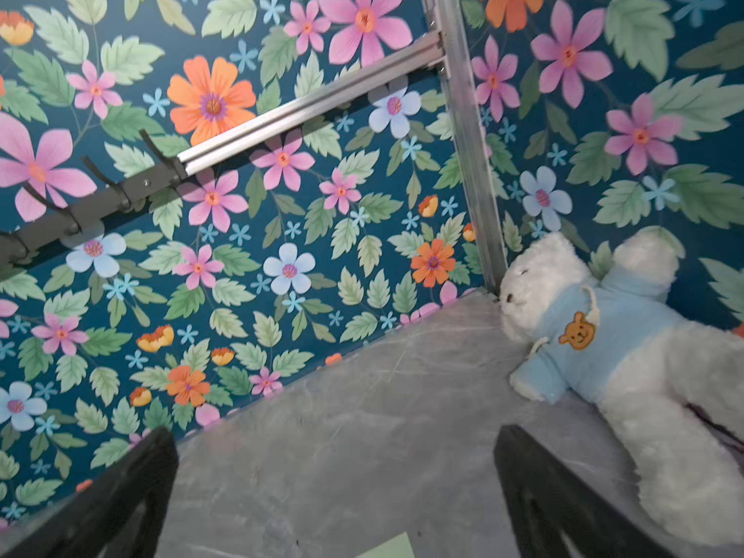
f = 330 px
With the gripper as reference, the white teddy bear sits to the right.
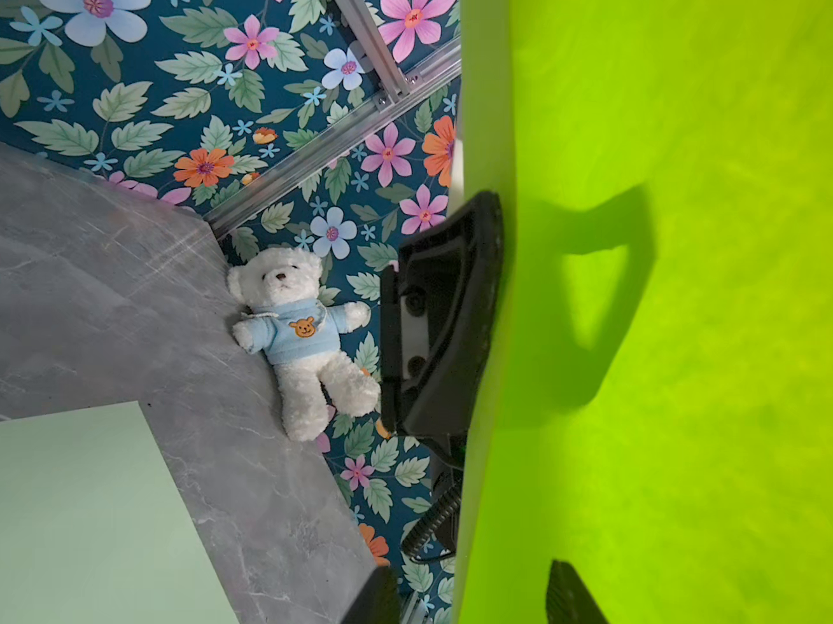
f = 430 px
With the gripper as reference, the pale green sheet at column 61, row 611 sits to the left.
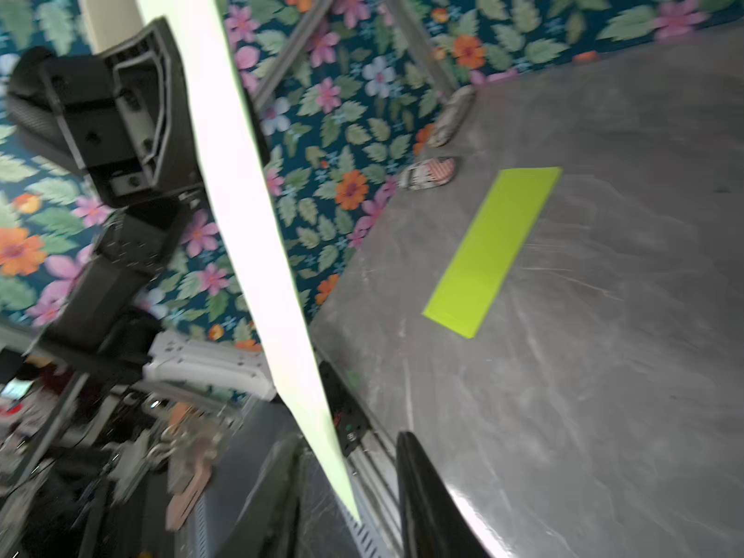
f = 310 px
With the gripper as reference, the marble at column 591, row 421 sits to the right.
